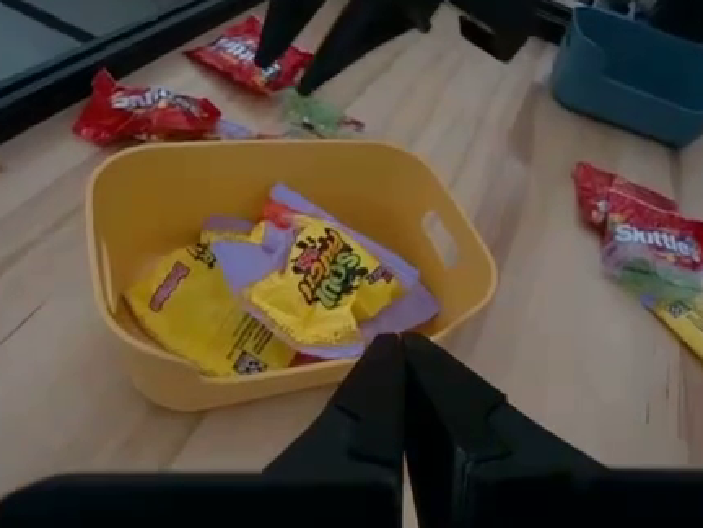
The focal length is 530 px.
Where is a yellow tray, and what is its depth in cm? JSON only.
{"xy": [161, 186], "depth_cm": 22.5}
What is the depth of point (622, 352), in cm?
28.8
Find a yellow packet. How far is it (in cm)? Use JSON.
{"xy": [189, 313], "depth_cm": 22.1}
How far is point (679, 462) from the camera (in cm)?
24.9
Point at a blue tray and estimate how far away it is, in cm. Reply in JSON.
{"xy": [606, 80], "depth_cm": 44.3}
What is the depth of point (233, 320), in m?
0.220
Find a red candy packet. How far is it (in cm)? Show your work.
Position in the image: (129, 113)
Edges: (88, 103), (205, 136)
Span in pixels = sqrt((205 - 88)**2 + (136 - 103)**2) = 122 px
True span ~ 6.7 cm
Distance from the camera = focal length * true span / span in pixels = 530 * 6.7 / 122 = 29.1 cm
